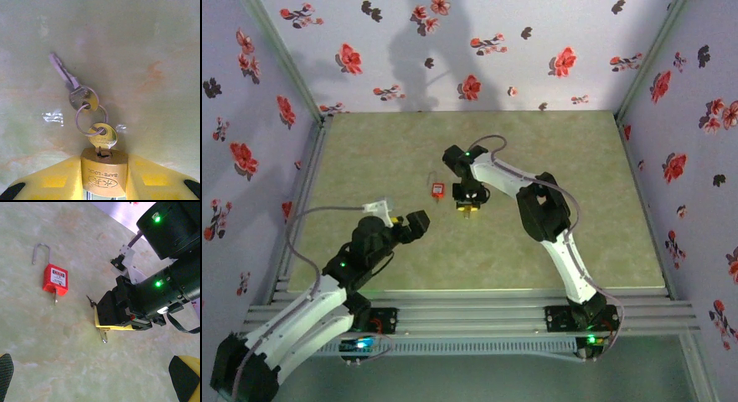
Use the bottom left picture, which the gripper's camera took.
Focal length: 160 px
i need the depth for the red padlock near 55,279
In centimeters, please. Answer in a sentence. I'd say 27.1 centimetres.
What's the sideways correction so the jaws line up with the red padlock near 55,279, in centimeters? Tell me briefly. Roughly 6.1 centimetres left.
